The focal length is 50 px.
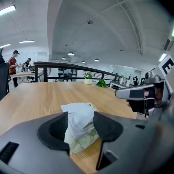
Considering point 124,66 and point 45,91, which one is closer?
point 45,91

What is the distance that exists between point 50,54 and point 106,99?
515.9 cm

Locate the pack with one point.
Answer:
[83,139]

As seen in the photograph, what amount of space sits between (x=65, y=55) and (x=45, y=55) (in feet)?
7.728

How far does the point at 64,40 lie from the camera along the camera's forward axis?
2876 millimetres

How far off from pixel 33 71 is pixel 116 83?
2620mm

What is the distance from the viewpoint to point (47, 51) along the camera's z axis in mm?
3096

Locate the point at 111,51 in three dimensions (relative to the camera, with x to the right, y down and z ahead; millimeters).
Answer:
(2437, -3443, 4250)

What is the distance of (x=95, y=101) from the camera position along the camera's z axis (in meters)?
0.350

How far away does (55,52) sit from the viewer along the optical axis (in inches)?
168.54

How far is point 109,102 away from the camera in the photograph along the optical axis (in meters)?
0.359

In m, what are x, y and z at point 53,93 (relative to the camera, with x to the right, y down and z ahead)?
(-0.245, 0.050, 0.329)

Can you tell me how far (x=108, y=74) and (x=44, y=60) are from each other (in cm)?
543.1

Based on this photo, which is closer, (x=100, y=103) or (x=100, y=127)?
(x=100, y=127)

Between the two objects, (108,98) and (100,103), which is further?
(108,98)

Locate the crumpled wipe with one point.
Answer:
(78,115)

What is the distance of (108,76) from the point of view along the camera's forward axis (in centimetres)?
494.0

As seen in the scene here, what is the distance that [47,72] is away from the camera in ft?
2.109

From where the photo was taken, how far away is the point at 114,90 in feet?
2.344
